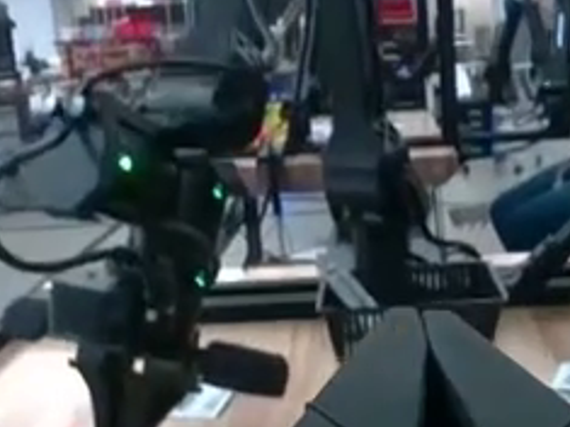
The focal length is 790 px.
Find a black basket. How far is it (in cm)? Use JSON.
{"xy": [454, 287], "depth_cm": 69.7}
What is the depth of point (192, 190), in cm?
48.3
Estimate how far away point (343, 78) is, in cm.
67.4
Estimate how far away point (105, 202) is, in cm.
44.0
